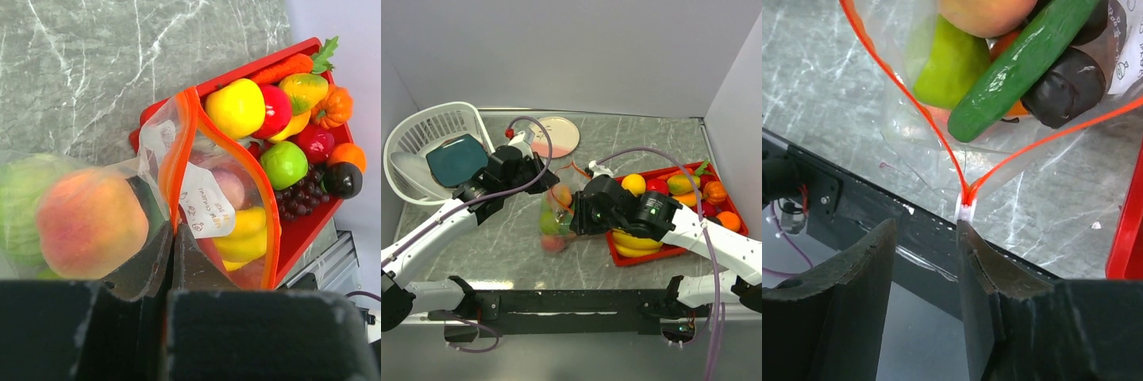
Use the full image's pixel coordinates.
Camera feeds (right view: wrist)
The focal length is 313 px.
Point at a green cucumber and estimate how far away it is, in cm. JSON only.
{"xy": [1025, 67], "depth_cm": 18.7}
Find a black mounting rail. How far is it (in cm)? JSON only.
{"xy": [866, 210], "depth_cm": 44.7}
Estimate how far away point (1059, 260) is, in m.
0.35
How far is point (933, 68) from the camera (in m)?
0.23
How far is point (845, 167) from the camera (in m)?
0.45
